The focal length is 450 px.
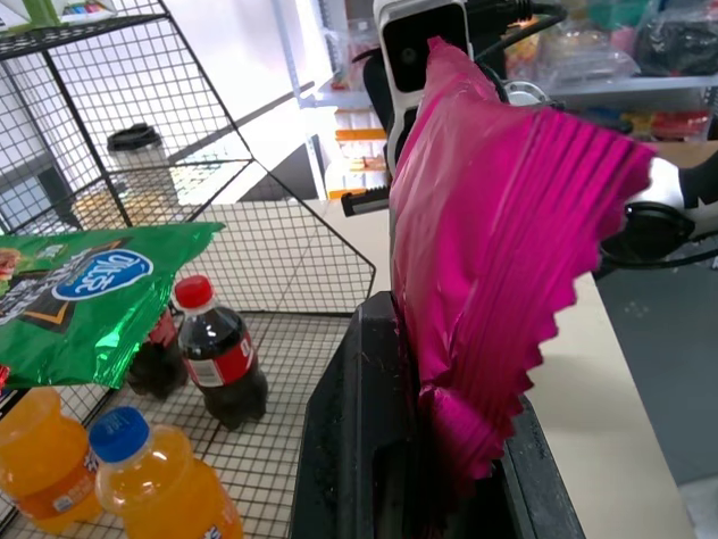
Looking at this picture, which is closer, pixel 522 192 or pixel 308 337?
pixel 522 192

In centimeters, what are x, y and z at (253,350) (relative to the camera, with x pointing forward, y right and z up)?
(40.3, -9.5, -7.4)

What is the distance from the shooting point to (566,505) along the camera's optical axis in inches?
2.31

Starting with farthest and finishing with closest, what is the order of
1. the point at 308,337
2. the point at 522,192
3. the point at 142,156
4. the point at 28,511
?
the point at 142,156, the point at 308,337, the point at 28,511, the point at 522,192

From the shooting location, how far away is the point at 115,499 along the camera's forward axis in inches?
9.92

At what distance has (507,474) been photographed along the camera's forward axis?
6.1 cm

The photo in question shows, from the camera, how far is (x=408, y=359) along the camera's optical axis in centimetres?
6.9

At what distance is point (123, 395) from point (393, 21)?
444 millimetres

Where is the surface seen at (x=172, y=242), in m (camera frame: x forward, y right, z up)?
(0.279, -0.117, 0.017)

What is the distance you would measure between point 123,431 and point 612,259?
0.38 meters

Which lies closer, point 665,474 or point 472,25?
point 472,25

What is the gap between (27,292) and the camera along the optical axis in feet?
0.83

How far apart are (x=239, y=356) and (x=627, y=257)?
1.083ft

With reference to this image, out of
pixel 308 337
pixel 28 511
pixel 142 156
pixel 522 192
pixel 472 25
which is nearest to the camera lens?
pixel 522 192

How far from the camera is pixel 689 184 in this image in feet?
1.09

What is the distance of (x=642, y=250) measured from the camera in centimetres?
35.1

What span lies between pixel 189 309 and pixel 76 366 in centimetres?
15.9

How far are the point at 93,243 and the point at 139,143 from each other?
47.6 cm

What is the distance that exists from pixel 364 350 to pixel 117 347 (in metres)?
0.18

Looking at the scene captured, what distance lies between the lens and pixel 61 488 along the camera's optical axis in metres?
0.33

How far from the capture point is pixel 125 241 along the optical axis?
28.3cm

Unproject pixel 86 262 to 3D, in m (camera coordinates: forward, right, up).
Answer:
(0.262, -0.161, 0.004)
